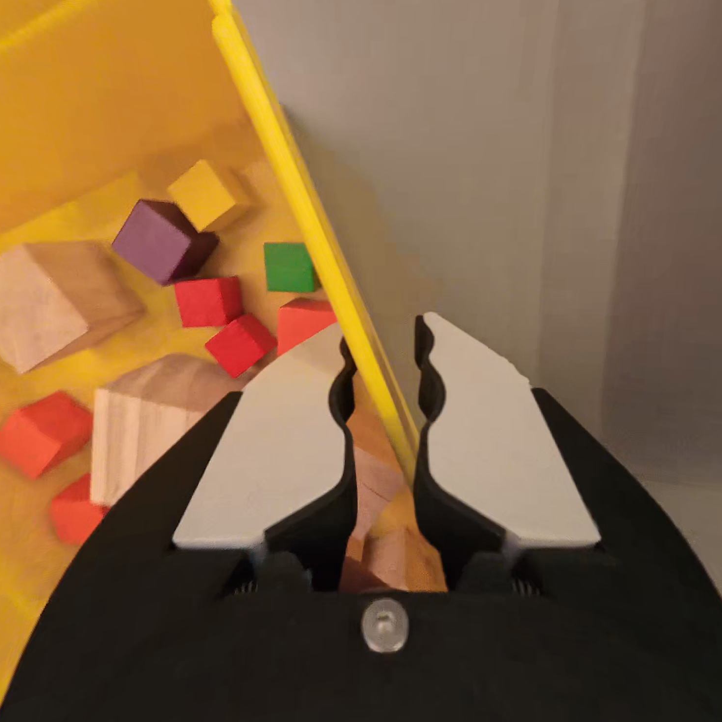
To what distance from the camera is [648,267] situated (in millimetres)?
172

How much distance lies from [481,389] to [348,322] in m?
0.04

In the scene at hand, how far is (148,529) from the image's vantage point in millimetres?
68

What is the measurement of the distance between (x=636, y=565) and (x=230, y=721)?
0.06m

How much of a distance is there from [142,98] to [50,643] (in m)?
0.15

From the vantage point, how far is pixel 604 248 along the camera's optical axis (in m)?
0.17

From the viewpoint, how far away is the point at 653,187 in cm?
16.1

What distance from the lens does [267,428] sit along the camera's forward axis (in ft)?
0.28

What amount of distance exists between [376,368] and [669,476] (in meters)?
0.21

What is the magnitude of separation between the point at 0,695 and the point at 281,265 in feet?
0.66

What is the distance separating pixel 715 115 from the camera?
0.495 feet

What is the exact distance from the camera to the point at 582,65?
15.1 cm

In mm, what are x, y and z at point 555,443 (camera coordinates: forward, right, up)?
(77, 40, -16)

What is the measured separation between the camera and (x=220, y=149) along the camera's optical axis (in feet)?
0.55

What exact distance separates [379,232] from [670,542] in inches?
6.07

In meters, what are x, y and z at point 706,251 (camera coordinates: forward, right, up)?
(0.167, 0.159, 0.051)

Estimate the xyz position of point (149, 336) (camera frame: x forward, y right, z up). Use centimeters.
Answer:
(19.7, -9.9, 1.3)

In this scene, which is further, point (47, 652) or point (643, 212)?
point (643, 212)

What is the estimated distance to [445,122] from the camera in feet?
0.54
